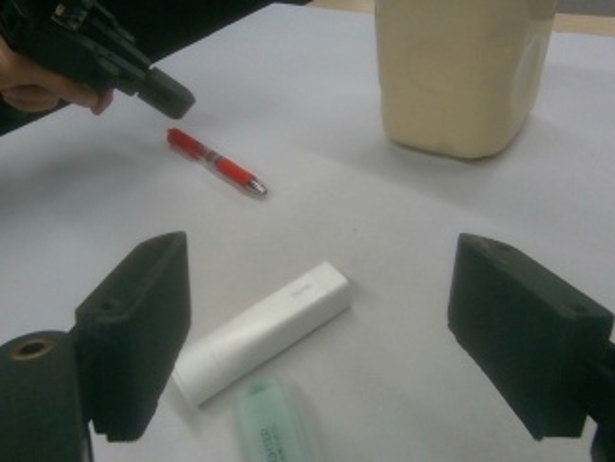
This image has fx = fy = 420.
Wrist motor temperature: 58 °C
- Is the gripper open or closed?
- Open
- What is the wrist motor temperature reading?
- 58 °C
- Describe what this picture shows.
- A robot gripper's dark fingers frame a white tabletop with a white stick-shaped object, a pale green object, a red item and a beige container, while a hand holds a dark device at the upper left.
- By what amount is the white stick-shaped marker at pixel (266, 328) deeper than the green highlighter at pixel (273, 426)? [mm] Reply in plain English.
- The white stick-shaped marker at pixel (266, 328) is 26 millimeters farther back.
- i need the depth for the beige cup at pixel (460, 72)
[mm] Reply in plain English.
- It's 233 millimeters away.
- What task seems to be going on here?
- Probably picking up items from a table
